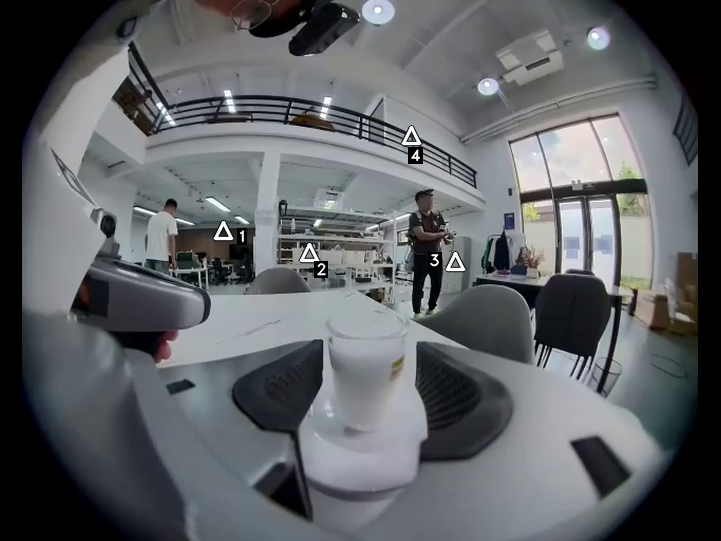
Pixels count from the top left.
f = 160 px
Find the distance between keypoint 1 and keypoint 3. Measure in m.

About 9.69 m apart.

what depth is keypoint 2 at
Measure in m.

Its depth is about 2.37 m.

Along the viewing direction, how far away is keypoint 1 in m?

Somewhere near 5.97 m.

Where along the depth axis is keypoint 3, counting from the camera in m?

Somewhere near 4.63 m.

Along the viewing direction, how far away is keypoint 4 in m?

3.00 m or so.

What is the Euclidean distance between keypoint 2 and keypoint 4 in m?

roughly 3.48 m

